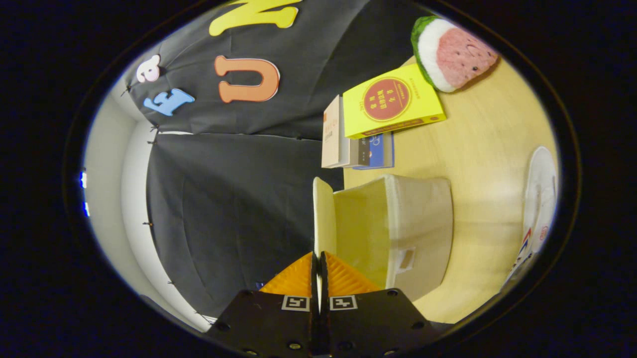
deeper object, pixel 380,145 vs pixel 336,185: Pixel 336,185.
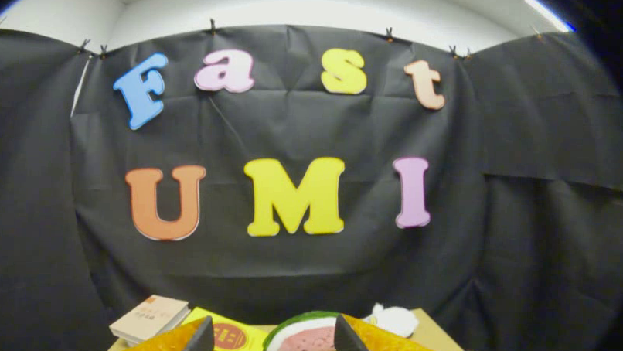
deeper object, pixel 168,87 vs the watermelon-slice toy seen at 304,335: Pixel 168,87.
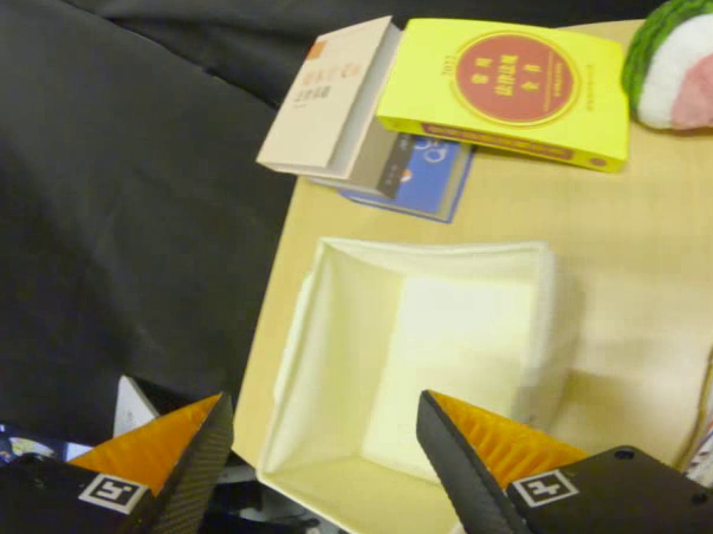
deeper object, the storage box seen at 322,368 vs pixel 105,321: Pixel 105,321.
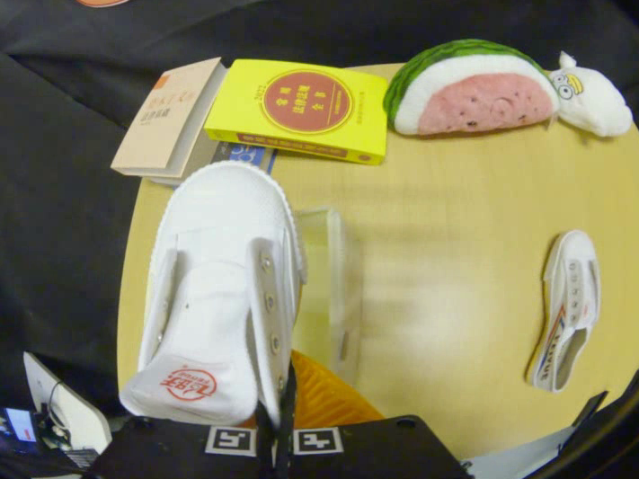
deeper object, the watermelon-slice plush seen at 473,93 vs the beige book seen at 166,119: The beige book.
